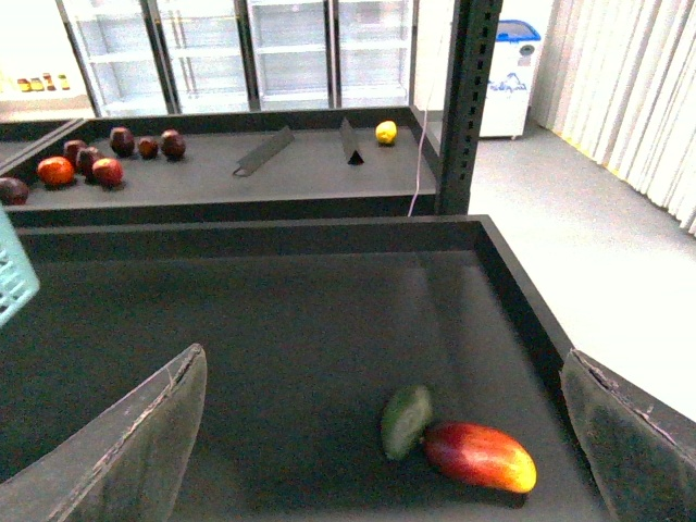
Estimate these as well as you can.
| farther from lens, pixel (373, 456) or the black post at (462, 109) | the black post at (462, 109) |
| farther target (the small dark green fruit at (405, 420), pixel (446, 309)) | pixel (446, 309) |
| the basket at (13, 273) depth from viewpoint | 0.428 meters |
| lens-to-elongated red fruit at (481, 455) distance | 0.460 meters |
